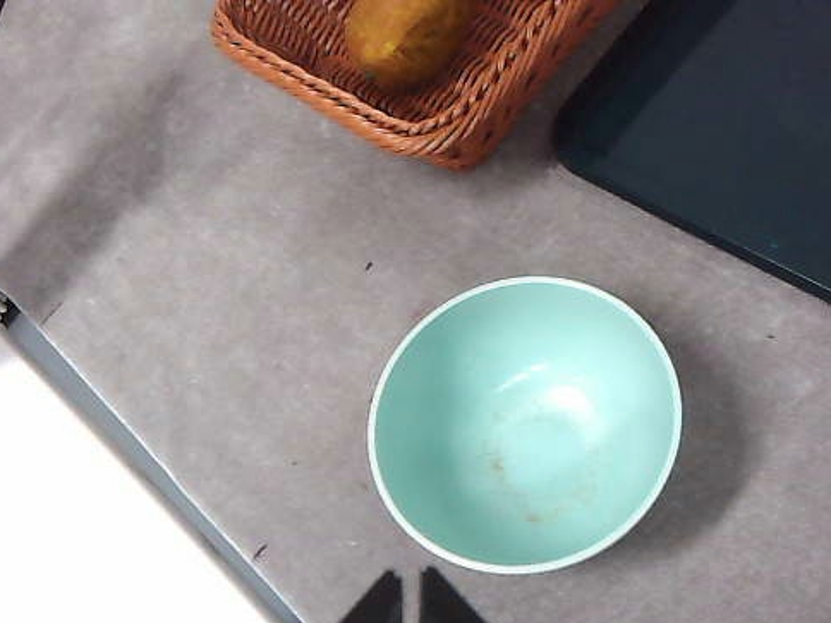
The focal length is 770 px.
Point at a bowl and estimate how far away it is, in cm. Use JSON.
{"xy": [524, 428], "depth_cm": 34.8}
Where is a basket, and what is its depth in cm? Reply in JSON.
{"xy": [448, 124], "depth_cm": 34.9}
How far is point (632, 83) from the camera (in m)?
0.389
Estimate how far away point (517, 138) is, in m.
0.405
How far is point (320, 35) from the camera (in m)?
0.457
